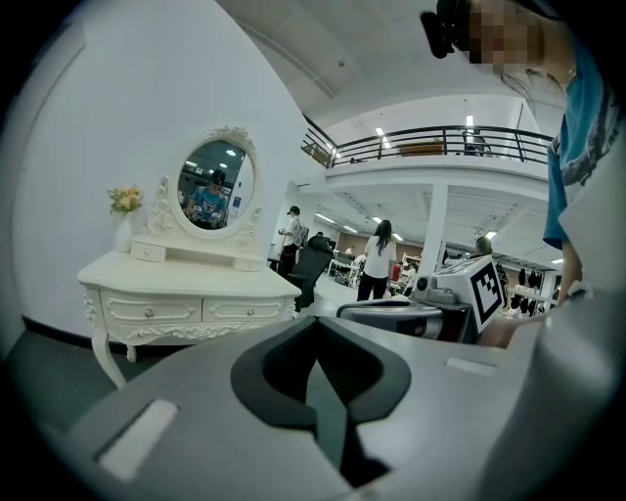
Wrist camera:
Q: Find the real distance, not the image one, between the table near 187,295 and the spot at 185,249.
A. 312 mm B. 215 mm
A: A
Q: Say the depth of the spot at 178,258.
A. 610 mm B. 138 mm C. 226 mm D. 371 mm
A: A
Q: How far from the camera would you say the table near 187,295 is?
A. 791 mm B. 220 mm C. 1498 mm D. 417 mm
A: D
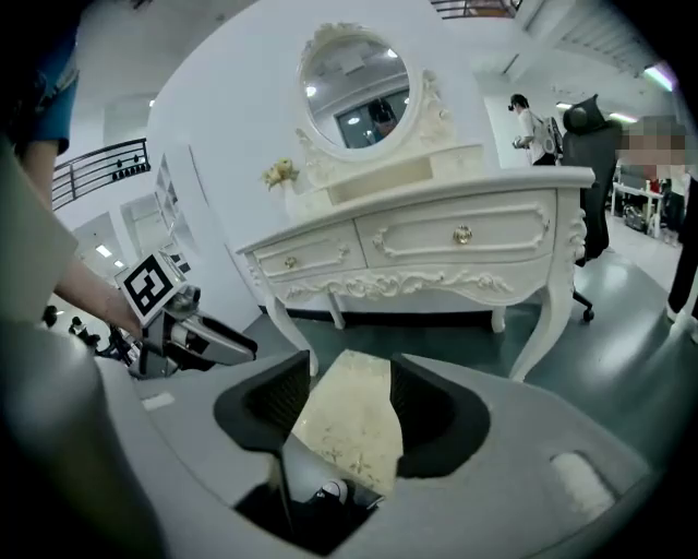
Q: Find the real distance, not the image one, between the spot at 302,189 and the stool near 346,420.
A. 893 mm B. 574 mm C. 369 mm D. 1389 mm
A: A
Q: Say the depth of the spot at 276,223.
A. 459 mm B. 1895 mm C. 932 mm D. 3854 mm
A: C
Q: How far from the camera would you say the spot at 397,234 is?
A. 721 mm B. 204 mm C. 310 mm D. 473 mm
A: C
